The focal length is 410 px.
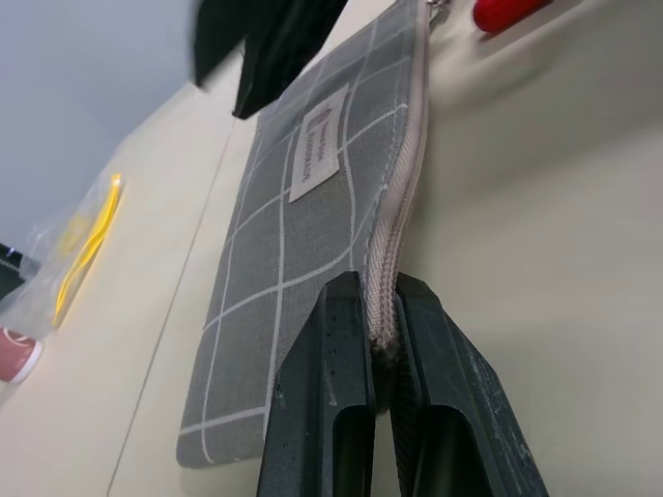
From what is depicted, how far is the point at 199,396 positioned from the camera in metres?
0.152

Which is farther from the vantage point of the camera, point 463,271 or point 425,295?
point 463,271

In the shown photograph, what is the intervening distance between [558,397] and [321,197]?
0.092 m

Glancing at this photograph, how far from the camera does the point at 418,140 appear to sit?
12.4 cm

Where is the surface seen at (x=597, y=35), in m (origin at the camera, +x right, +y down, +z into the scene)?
(0.097, -0.078, 0.150)

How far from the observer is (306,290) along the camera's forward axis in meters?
0.130

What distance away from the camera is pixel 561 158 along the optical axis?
5.03 inches

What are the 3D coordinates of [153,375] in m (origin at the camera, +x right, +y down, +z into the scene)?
(-0.097, 0.069, 0.222)

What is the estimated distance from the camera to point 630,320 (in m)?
0.091

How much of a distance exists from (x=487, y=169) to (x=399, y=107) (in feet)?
0.130

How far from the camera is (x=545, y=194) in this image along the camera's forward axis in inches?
4.89

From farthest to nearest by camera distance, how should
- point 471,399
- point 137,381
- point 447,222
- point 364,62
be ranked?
point 137,381, point 364,62, point 447,222, point 471,399

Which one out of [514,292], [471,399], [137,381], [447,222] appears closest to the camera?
[471,399]

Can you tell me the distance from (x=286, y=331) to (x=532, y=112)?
0.117 meters

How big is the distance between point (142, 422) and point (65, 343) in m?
0.195

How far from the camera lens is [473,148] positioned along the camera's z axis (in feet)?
0.512

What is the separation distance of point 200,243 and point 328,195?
16.5 cm

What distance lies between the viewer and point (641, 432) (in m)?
0.079

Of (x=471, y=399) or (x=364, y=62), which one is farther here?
(x=364, y=62)

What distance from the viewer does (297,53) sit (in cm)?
16.2

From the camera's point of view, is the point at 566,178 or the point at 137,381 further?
the point at 137,381

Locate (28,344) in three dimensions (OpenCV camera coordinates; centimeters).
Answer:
(-27.4, 8.7, 36.5)

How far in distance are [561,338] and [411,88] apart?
89mm
